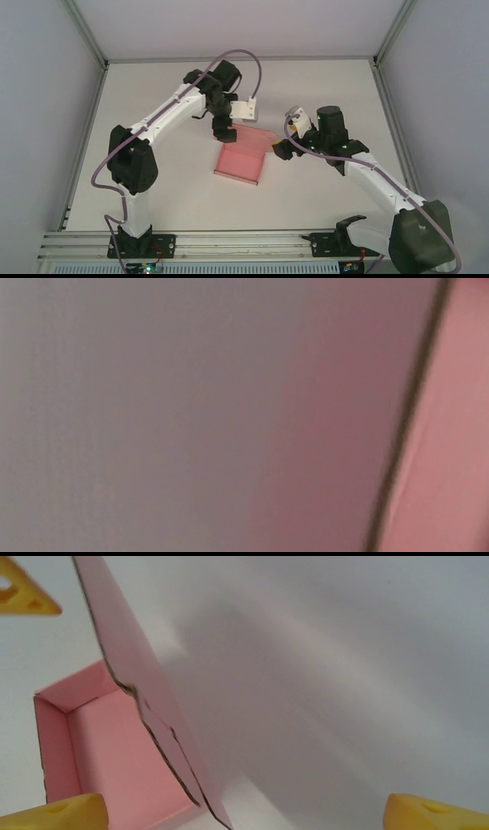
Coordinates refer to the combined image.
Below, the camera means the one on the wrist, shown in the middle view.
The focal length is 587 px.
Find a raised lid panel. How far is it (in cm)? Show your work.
Position in the image: (358, 439)
Edge pixels: (277, 434), (396, 467)
Apparent size = √((396 − 277)² + (467 − 434)²) = 123 px
Actual size ≈ 4.6 cm
Distance from the camera = focal length × actual size / apparent size = 587 × 4.6 / 123 = 22.0 cm
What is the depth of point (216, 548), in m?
0.234
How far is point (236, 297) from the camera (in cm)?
22.6
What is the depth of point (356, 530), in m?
0.223
